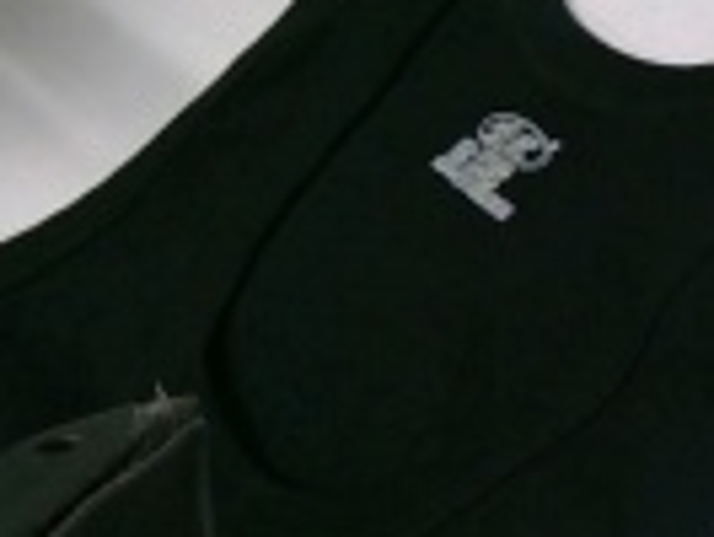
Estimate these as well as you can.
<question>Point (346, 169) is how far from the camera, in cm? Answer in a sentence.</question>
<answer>Along the camera's viewing axis, point (346, 169) is 29.9 cm out.</answer>
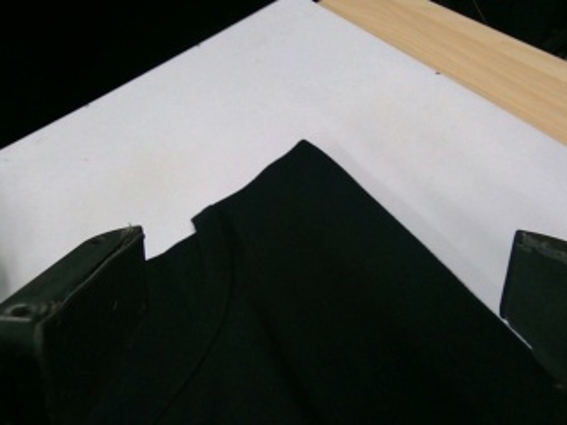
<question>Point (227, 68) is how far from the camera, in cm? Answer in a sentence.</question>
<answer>Along the camera's viewing axis, point (227, 68) is 35.9 cm out.</answer>
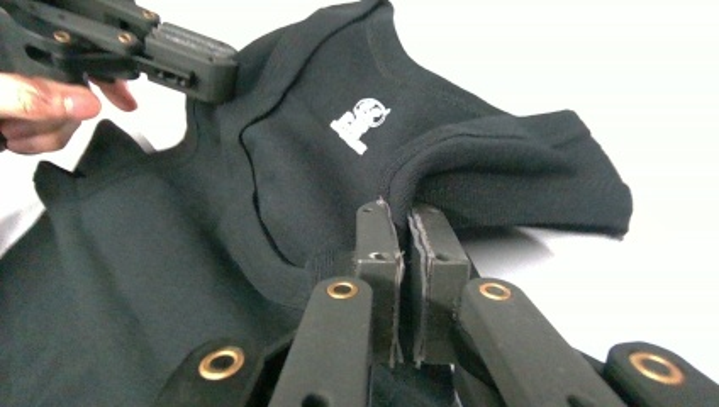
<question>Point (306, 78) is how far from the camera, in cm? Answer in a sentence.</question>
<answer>Along the camera's viewing axis, point (306, 78) is 19.1 cm out.</answer>
